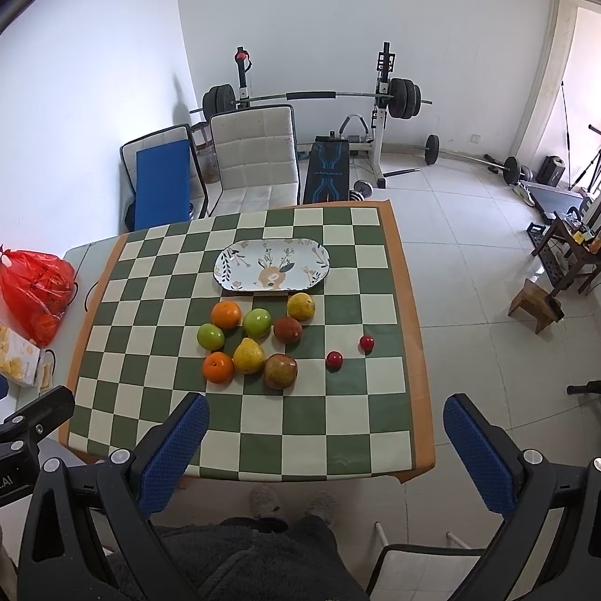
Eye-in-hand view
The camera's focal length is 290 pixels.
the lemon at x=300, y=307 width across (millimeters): 58
